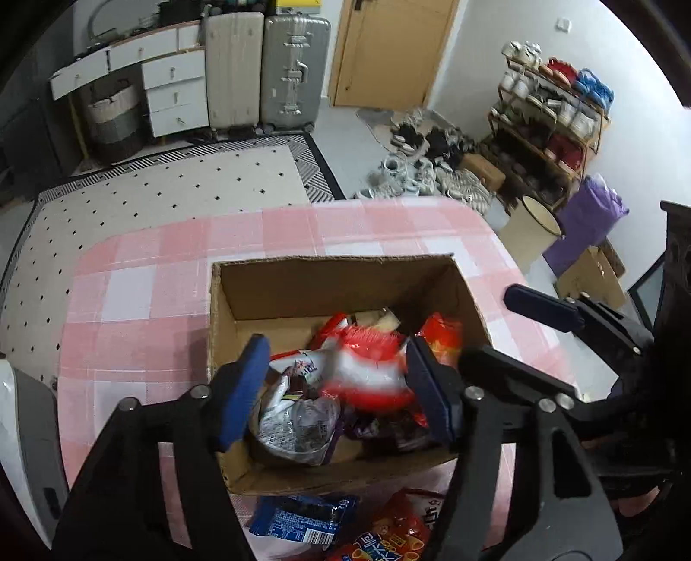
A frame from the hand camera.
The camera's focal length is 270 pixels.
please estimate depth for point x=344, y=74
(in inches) 79 in
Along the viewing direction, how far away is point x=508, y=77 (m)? 1.23 m
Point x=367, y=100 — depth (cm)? 228 cm
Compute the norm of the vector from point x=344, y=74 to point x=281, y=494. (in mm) 2733 mm
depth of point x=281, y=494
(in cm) 12 cm
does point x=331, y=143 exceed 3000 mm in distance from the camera no
